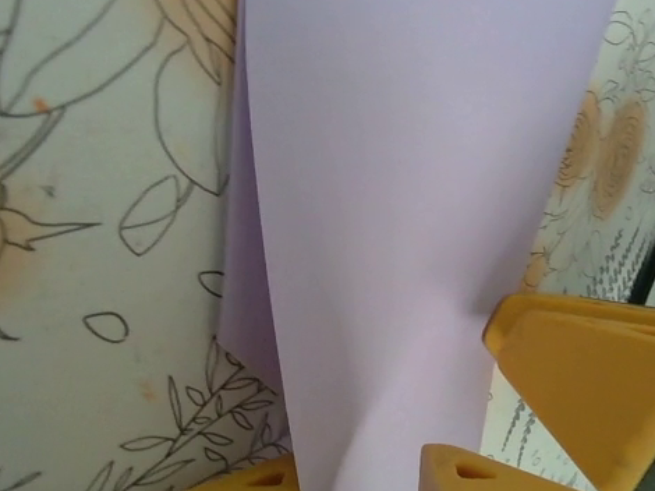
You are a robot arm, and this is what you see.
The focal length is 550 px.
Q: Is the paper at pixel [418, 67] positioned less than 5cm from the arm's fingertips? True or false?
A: false
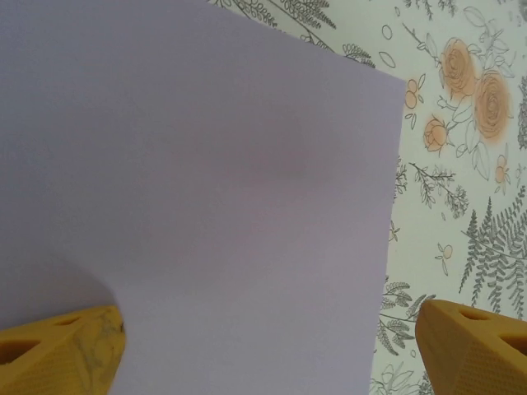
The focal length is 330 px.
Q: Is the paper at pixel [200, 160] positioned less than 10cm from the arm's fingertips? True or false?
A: true
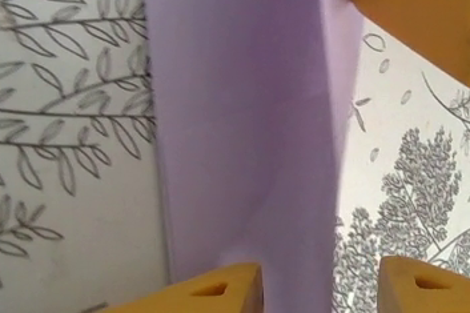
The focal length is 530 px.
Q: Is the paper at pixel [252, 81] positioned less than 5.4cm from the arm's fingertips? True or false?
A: true
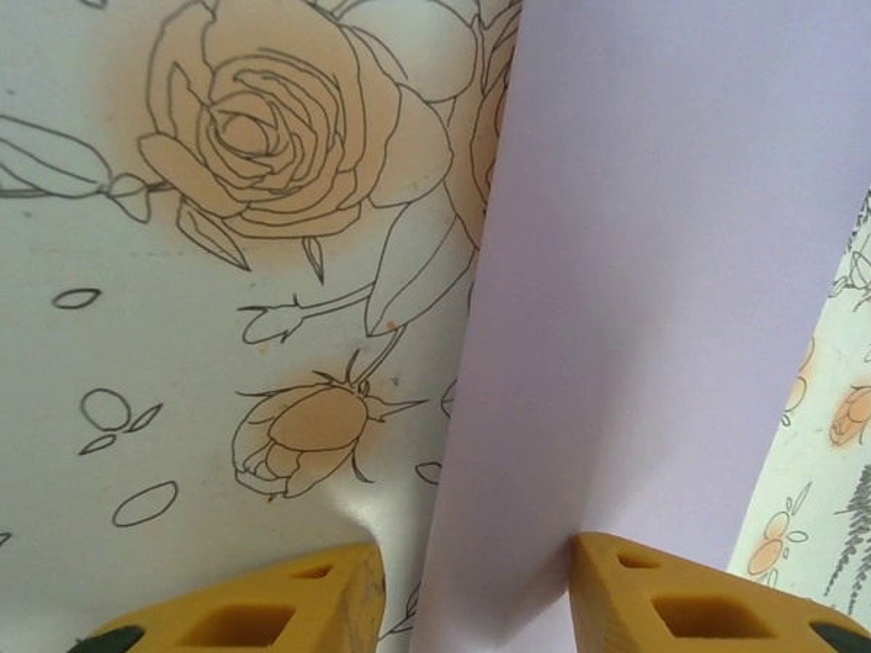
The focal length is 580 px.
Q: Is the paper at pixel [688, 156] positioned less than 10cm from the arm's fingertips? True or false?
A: true
